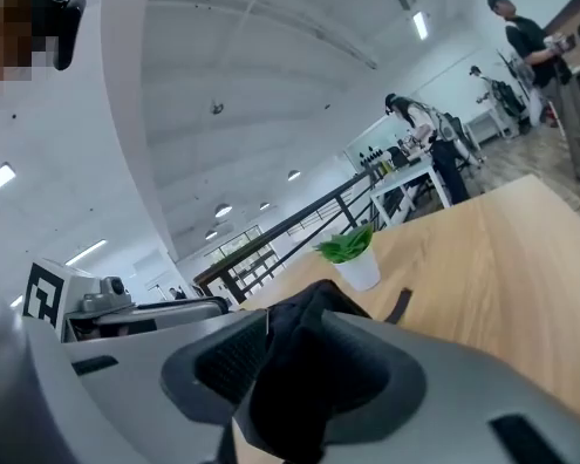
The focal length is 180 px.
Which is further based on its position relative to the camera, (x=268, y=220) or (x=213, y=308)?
(x=268, y=220)

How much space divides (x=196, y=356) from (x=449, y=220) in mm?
629

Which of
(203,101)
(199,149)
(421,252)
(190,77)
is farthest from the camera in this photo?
(199,149)

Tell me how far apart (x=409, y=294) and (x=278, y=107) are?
486.0 centimetres

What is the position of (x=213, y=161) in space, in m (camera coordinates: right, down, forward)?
(-2.074, -1.918, 4.386)

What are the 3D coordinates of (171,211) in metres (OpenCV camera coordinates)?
(-3.527, -0.588, 4.687)

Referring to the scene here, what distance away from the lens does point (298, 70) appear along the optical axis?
2915 mm

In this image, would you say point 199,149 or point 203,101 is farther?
point 199,149

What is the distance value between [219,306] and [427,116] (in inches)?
90.22

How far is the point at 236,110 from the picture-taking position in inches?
127.55

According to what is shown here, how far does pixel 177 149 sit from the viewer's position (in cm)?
324.4

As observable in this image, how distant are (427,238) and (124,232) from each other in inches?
227.75

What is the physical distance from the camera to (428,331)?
0.210 meters

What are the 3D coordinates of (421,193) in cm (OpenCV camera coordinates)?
(251.9, -71.2, 290.1)

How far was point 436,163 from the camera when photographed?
154.6 centimetres

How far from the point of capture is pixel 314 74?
322.1cm

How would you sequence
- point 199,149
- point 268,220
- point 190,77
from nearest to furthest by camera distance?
point 190,77
point 199,149
point 268,220

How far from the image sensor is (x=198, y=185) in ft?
15.466

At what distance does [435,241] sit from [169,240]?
472.8cm

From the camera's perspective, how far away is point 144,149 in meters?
1.119

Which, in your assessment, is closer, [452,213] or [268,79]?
[452,213]

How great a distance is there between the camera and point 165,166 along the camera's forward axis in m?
3.462

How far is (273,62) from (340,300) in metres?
3.906
